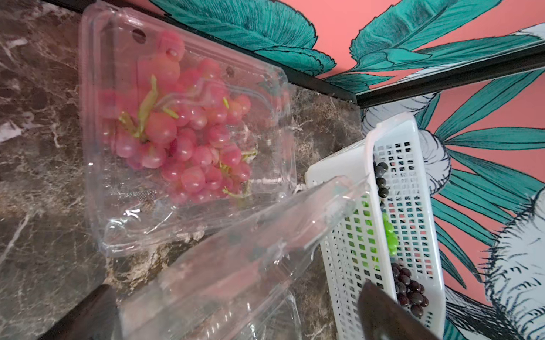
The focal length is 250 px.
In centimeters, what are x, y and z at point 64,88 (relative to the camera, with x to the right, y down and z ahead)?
(-14.5, -5.3, 15.0)

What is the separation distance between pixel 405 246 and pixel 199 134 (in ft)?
1.587

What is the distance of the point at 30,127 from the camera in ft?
0.442

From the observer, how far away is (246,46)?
0.327m

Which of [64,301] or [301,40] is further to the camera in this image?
[301,40]

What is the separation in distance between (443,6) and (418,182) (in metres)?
0.271

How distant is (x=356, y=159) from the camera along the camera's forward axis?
309mm

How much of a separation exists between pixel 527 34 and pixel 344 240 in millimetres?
414

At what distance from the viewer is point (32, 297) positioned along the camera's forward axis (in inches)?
5.28

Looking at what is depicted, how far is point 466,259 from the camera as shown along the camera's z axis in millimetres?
560

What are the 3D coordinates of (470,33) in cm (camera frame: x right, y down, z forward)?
(28.5, -19.0, 40.6)

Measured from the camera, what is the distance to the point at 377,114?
0.637 metres

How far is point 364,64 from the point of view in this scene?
1.517 feet

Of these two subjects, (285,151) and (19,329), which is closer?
(19,329)

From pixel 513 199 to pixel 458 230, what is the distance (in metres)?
0.098

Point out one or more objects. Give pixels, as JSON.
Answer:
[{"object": "shut box", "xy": [91, 101]}]

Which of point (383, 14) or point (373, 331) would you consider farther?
point (383, 14)

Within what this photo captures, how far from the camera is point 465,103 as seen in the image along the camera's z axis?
54.6 cm
